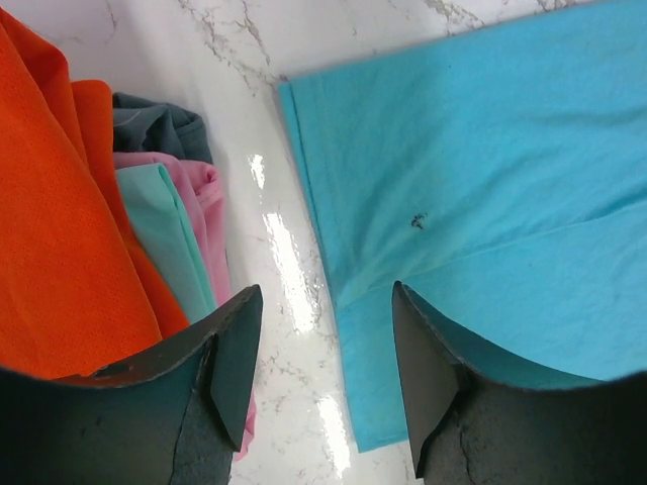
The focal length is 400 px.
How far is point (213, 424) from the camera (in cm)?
8.7
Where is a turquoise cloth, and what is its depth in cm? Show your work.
Pixel: (156, 209)
Edges: (145, 251), (191, 230)
Size in the image = sqrt((191 - 145)**2 + (251 - 230)**2) = 51 px
Actual size ~ 2.3 cm
Distance from the camera = focal length * actual size / size in the image = 400 * 2.3 / 51 = 18.0 cm
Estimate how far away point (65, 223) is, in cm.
14.2
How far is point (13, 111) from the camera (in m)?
0.134
